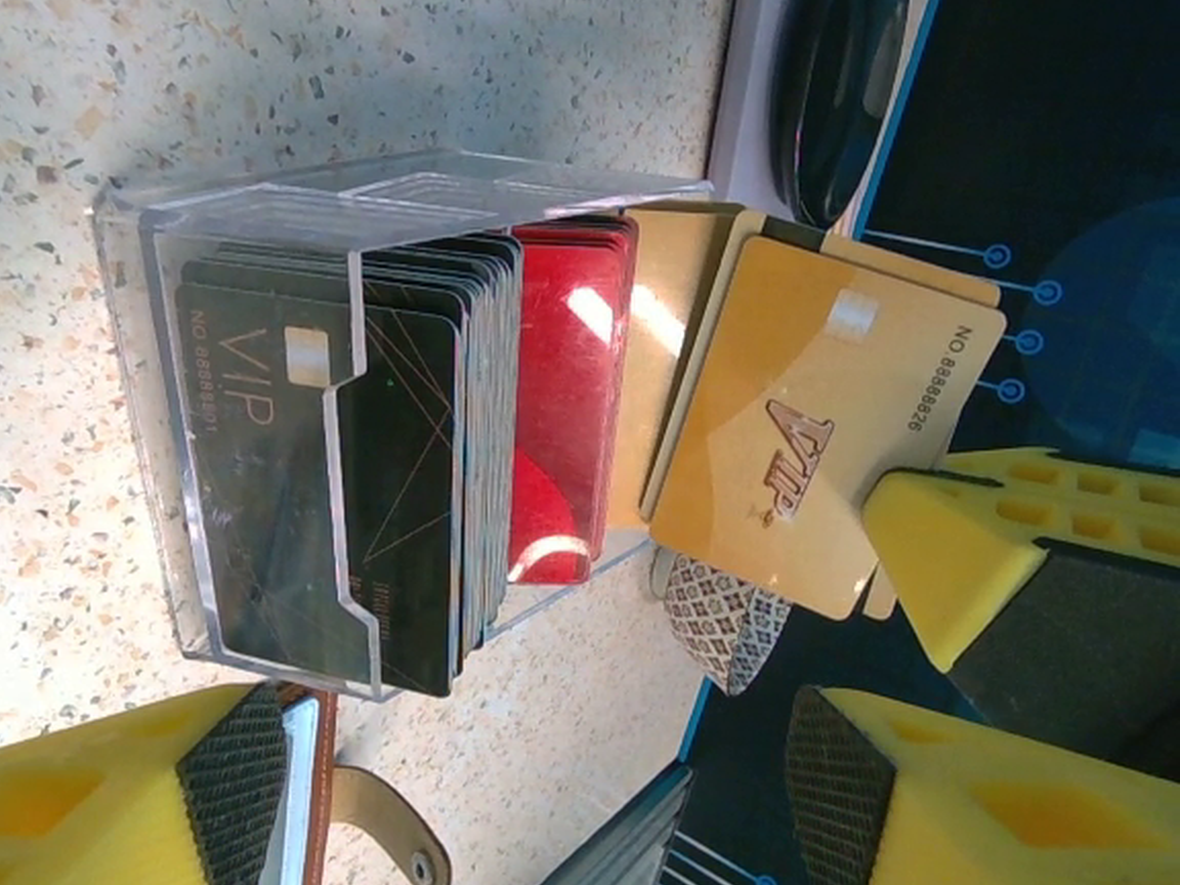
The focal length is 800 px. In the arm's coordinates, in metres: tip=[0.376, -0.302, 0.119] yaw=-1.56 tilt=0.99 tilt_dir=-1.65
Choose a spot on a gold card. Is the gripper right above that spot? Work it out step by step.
Gold card: pixel (840, 371)
Where the gripper would land: (53, 455)
Gap right in the picture ≈ 0.117 m
Gap up in the picture ≈ -0.002 m
Picture right, in the arm's axes = (cos(yaw), sin(yaw)) = (cos(-1.56), sin(-1.56)) = (0.011, -1.000)
Picture up, in the arm's axes = (-sin(yaw), cos(yaw)) = (1.000, 0.011)
Move = gap right × picture right + gap up × picture up = 0.117 × (0.011, -1.000) + (-0.002) × (1.000, 0.011) = (-0.001, -0.117) m
Goal = tip + move = (0.376, -0.302) + (-0.001, -0.117) = (0.375, -0.419) m
Distance to move = √((-0.001)² + (-0.117)²) = 0.117 m
Lined up (within 0.02 m)? 0.117 ≥ 0.02, so no
